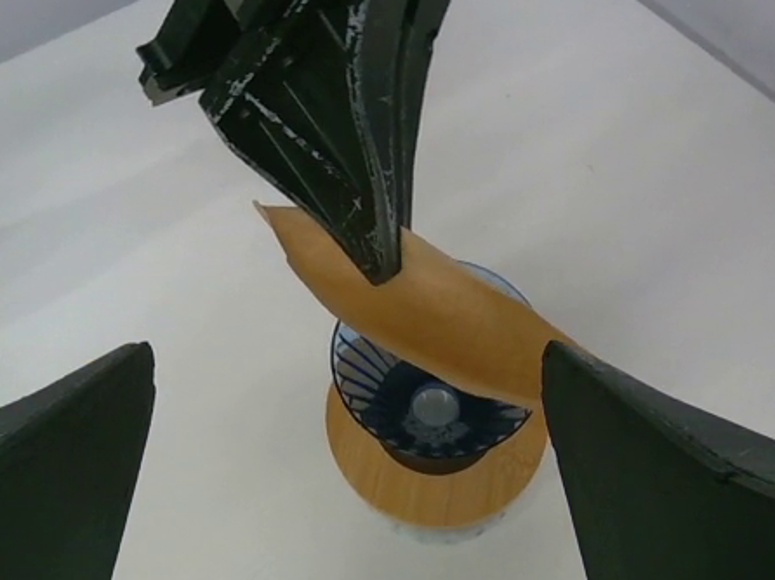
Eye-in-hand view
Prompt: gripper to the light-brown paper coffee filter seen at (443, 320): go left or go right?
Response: right

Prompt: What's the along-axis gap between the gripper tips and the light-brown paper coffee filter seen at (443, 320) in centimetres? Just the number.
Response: 5.7

